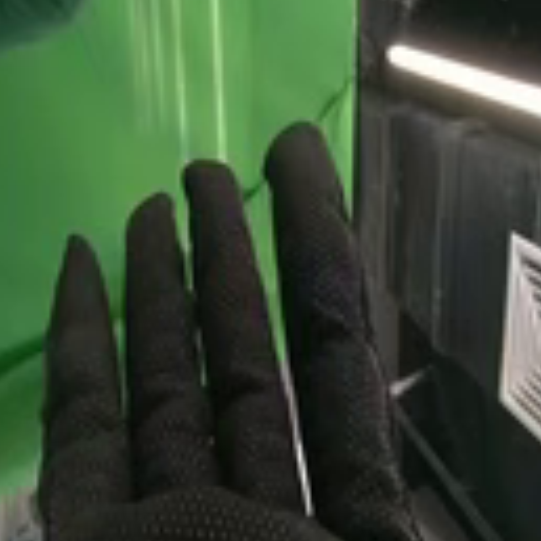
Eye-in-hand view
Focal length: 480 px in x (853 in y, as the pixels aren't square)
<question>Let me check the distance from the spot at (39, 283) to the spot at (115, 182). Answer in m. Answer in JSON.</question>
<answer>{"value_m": 0.3}</answer>
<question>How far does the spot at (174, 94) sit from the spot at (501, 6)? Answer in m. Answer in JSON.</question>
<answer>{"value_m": 1.4}</answer>
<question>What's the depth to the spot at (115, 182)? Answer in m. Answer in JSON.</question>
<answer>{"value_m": 1.3}</answer>
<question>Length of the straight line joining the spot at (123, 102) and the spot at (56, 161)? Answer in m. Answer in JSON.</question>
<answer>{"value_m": 0.2}</answer>
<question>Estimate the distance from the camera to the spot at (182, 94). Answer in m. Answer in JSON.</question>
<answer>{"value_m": 1.3}</answer>
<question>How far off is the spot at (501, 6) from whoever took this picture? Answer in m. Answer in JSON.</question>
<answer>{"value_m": 2.0}</answer>
